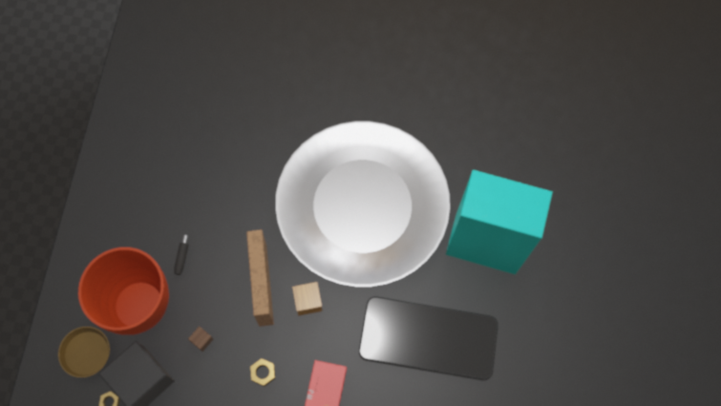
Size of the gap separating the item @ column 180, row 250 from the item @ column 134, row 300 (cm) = 2
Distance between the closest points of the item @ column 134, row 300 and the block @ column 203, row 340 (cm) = 4
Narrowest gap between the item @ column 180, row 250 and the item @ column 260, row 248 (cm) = 8
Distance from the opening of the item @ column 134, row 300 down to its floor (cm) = 9
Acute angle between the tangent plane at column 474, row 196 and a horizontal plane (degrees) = 0
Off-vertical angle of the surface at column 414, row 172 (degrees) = 69
